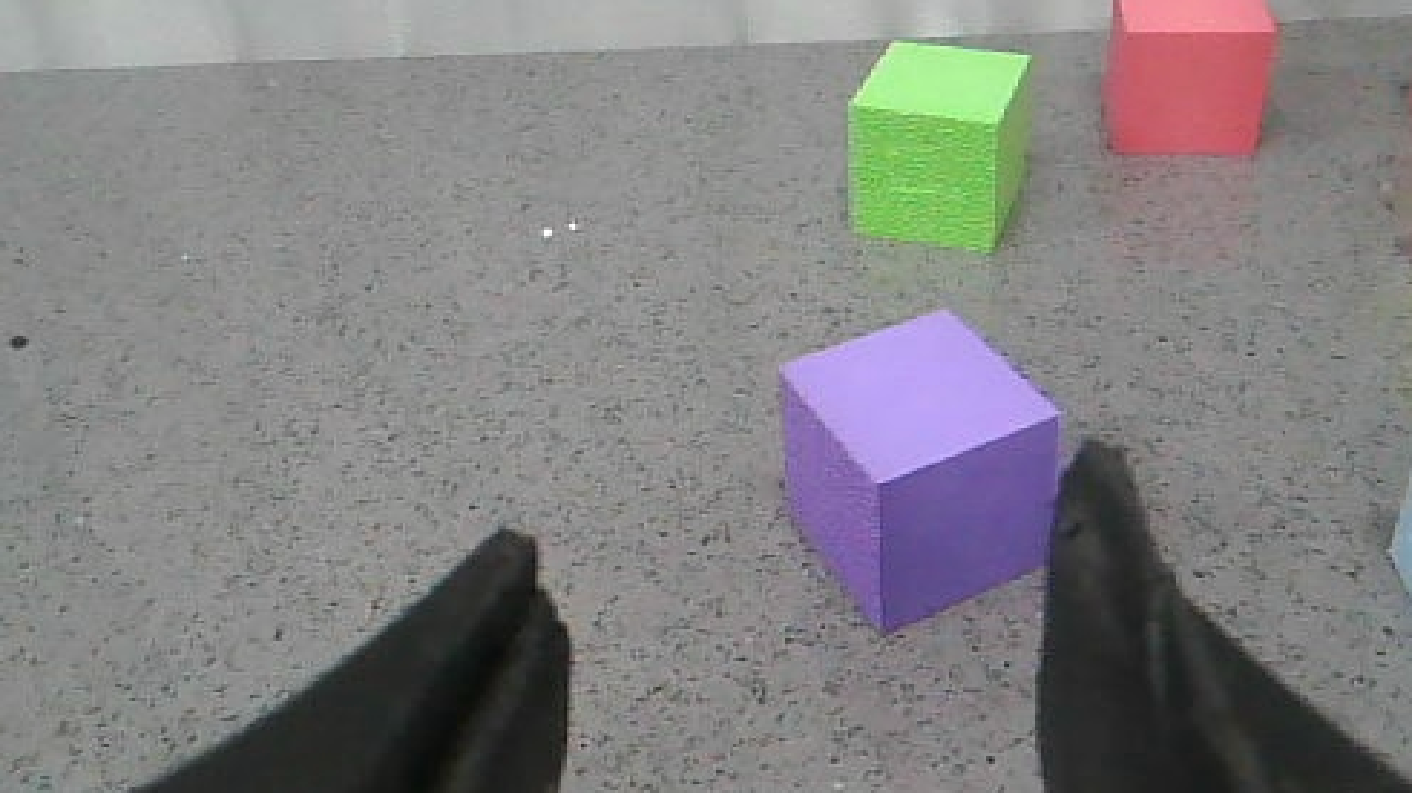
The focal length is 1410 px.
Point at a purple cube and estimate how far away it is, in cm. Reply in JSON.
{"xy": [924, 449], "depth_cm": 38.3}
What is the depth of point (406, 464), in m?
0.478
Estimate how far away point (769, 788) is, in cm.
36.8
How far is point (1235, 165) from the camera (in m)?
0.620
